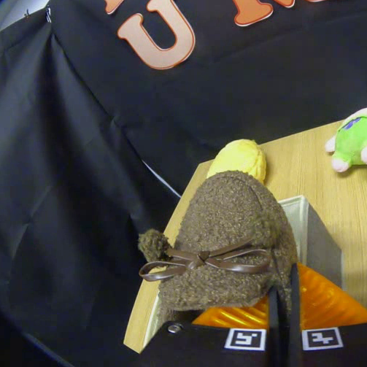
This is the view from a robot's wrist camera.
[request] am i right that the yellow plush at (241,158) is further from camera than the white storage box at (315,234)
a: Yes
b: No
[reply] a
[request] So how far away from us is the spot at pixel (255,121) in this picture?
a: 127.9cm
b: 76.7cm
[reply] b
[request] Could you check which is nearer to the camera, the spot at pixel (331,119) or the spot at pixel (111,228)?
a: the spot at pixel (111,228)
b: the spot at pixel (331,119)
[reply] b
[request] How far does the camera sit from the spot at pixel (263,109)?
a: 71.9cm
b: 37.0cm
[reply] a
